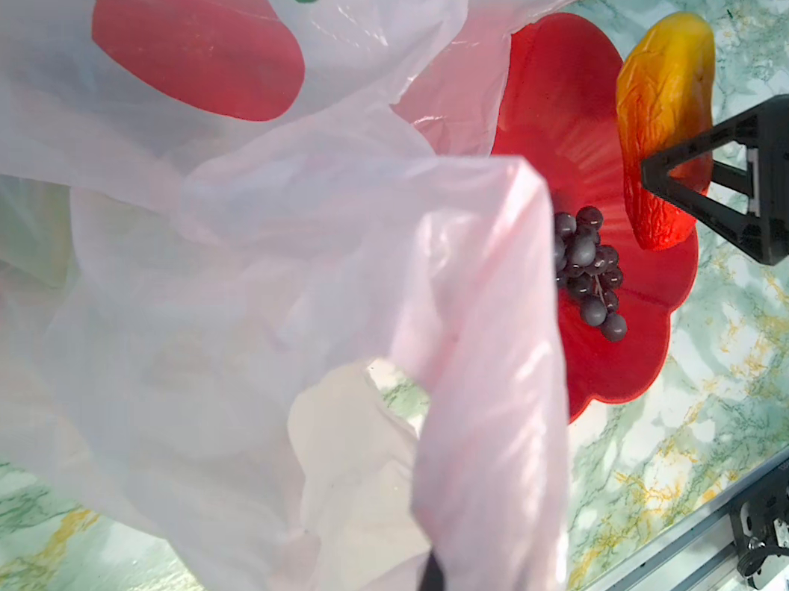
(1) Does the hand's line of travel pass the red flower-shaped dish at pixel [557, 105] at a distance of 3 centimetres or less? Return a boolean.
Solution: False
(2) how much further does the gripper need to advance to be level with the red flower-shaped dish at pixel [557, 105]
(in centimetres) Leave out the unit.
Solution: 31.4
